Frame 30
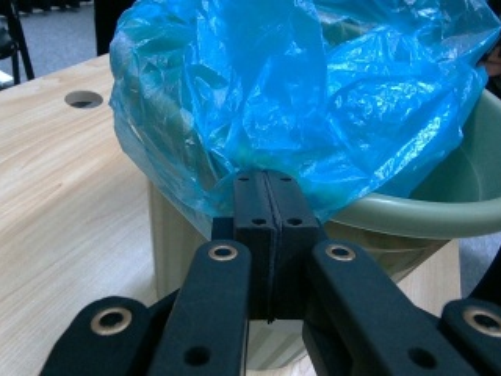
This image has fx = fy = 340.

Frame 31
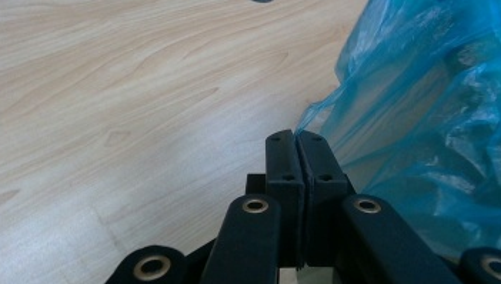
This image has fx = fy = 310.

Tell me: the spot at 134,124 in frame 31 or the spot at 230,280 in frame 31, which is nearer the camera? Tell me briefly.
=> The spot at 230,280 in frame 31 sits closer.
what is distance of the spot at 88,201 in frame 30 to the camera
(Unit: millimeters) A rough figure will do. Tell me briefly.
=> About 331 millimeters.
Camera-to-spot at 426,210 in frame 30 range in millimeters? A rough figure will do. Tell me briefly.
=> Looks like 111 millimeters.
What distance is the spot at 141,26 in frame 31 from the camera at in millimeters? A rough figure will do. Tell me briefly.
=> Its depth is about 324 millimeters.
